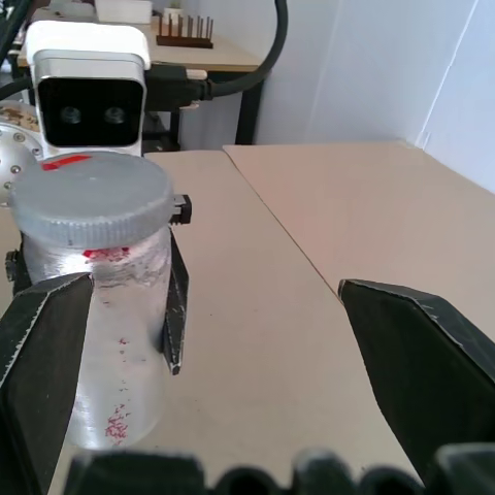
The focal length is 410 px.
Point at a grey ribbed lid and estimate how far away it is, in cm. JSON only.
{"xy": [105, 200], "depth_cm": 12.4}
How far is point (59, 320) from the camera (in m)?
0.08
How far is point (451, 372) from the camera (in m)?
0.07
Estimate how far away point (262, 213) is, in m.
0.54
